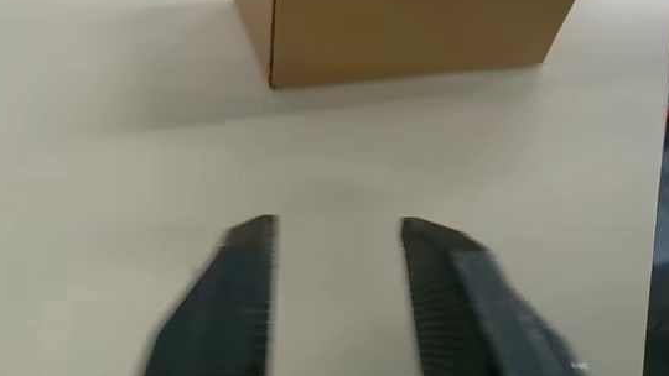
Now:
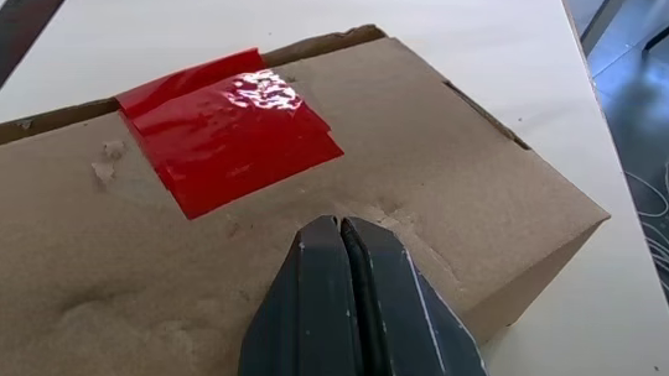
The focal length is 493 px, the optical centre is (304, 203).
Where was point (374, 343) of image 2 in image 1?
on the gripper
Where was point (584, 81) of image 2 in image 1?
out of view
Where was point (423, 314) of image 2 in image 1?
on the gripper
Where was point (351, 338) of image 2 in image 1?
on the gripper
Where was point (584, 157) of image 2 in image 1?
out of view
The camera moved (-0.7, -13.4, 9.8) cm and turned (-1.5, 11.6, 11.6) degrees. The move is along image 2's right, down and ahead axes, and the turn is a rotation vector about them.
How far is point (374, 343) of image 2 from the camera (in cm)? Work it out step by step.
In image 1: it moves with the camera, so can't triangulate
Estimated depth ~ 6.2 cm
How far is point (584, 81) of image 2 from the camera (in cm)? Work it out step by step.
In image 1: out of view, so can't triangulate
Estimated depth ~ 22.9 cm
